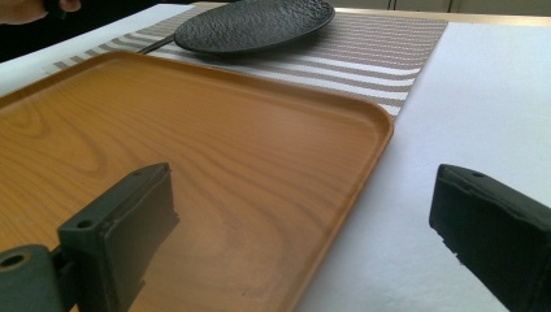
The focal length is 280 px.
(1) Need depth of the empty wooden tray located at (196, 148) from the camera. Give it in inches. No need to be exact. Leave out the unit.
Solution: 8
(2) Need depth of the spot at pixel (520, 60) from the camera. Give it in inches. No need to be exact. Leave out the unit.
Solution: 10
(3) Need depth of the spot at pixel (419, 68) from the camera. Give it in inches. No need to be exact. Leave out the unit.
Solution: 10
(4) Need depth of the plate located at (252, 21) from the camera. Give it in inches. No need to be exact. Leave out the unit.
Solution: 15
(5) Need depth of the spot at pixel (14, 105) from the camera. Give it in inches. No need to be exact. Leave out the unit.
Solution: 12
